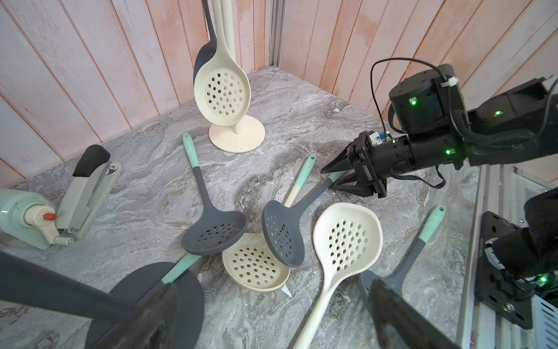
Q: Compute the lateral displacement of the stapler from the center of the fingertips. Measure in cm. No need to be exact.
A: Left 31 cm.
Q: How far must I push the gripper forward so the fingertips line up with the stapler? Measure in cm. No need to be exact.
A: 23 cm.
